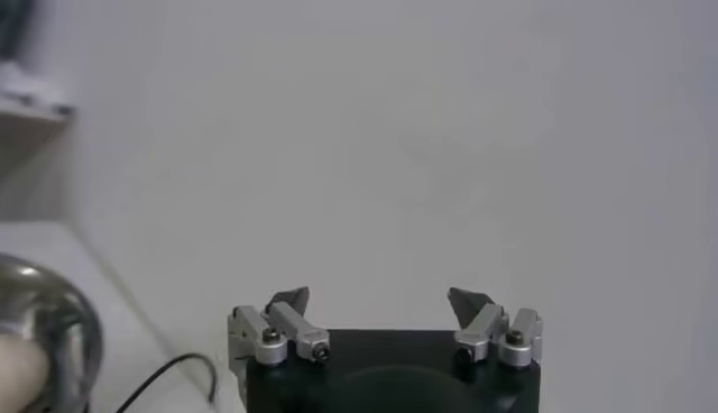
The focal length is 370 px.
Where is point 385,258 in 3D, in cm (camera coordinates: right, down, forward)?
(2.3, 5.2, 38.1)

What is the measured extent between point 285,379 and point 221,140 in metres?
0.46

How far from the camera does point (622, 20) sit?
0.915ft

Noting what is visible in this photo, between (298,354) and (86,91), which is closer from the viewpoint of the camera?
(298,354)

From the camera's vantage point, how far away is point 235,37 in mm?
508

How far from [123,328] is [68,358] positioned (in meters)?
0.35

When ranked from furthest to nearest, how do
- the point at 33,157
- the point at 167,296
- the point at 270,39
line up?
1. the point at 33,157
2. the point at 167,296
3. the point at 270,39

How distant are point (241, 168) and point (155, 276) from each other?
280 millimetres

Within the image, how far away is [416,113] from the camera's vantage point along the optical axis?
1.195 ft

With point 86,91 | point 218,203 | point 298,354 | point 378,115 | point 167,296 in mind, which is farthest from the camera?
point 86,91

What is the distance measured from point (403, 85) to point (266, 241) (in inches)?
10.18

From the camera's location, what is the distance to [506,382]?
0.437 feet

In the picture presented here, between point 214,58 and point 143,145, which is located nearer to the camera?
point 214,58

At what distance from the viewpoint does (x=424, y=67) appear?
36.0cm

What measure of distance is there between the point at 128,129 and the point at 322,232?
1.613ft

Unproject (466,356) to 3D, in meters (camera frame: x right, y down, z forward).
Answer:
(0.040, 0.058, 0.144)

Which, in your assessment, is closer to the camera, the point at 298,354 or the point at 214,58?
the point at 298,354

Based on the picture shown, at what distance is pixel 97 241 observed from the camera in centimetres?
72.6

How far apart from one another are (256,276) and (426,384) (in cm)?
39.6

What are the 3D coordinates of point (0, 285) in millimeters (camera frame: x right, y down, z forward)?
(-338, 72, 341)

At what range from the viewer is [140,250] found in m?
0.65

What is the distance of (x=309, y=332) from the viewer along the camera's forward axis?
5.87 inches

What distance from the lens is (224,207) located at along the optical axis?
524mm
